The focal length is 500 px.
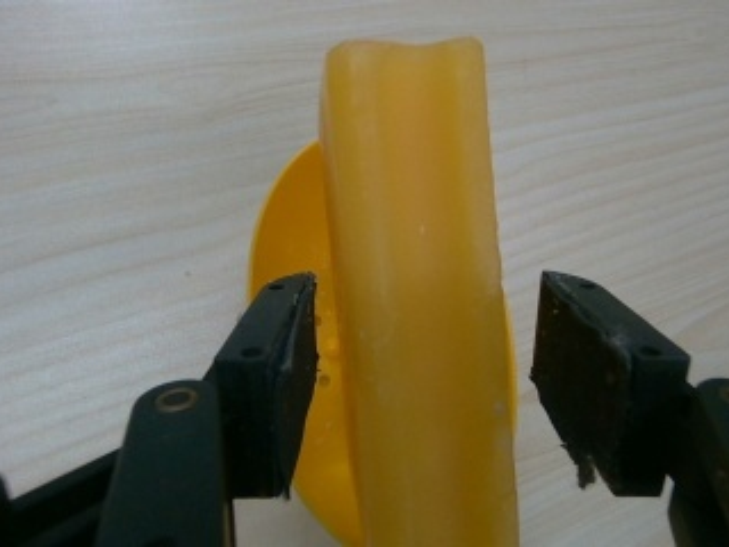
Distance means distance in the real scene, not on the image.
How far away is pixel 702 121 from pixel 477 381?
274mm

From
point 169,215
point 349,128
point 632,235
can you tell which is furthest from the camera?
point 632,235

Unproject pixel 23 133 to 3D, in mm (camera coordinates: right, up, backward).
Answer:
(-126, 52, -188)

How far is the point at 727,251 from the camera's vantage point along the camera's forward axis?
252mm

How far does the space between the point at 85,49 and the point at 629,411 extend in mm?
230

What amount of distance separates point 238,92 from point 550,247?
0.156 m

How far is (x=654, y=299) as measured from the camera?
23.3 centimetres

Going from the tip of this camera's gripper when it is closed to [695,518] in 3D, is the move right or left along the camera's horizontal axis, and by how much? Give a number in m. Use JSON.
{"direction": "right", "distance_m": 0.029}

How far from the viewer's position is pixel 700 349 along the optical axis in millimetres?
230

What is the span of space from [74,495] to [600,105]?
0.283 metres

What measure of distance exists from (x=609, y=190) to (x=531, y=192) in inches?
1.81

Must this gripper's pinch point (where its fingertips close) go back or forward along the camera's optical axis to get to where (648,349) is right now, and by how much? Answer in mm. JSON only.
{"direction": "back", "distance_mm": 42}

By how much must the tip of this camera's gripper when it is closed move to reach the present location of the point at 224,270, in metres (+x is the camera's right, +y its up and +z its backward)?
(-0.068, 0.009, -0.077)

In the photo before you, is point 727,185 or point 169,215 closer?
point 169,215

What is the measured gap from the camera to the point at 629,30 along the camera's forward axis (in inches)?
11.19

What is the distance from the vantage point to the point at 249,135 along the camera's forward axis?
0.684ft

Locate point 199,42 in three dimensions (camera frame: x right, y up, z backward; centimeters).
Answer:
(-7.1, 10.0, -21.6)

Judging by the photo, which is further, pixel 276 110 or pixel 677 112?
pixel 677 112

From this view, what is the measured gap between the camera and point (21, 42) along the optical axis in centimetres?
19.8

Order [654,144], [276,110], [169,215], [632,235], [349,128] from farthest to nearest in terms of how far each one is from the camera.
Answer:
[654,144] → [632,235] → [276,110] → [169,215] → [349,128]

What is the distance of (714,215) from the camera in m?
0.258

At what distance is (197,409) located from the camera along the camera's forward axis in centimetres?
6.7

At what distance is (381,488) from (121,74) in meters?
0.191

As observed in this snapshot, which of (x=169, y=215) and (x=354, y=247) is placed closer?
(x=354, y=247)

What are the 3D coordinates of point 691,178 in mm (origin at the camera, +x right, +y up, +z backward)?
(179, 52, -261)

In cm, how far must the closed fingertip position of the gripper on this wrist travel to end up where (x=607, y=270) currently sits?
15.6

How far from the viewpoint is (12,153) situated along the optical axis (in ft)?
0.607
